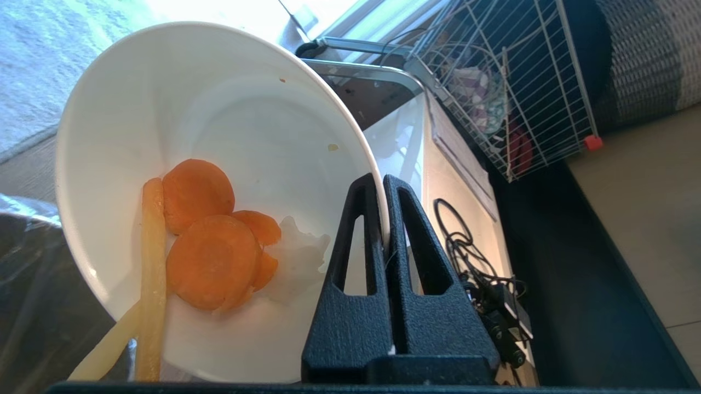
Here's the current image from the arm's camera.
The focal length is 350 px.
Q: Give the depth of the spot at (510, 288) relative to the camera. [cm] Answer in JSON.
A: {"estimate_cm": 58.0}
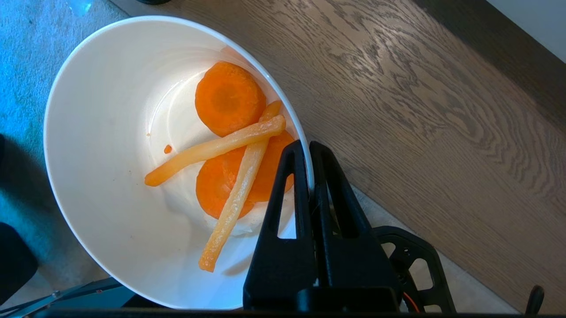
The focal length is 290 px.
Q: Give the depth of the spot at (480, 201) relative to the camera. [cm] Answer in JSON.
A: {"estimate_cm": 76.5}
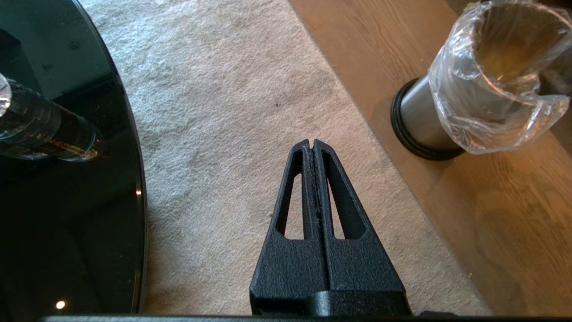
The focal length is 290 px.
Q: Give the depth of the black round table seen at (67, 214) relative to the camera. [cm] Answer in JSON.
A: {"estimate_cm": 26.5}
